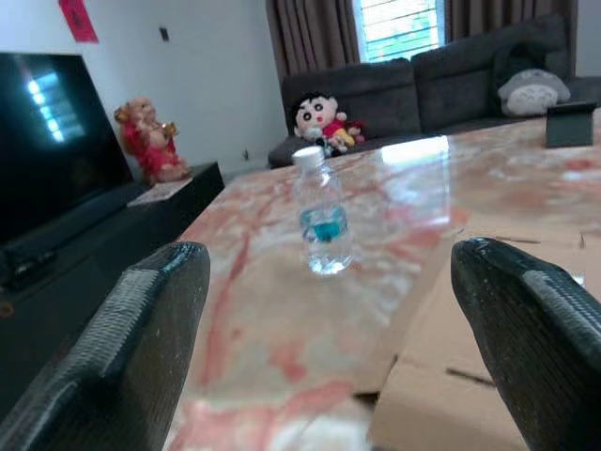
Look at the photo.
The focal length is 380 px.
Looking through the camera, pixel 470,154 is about 72.4cm away.
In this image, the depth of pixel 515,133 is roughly 78.8cm.
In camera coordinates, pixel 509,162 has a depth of 64.0cm.
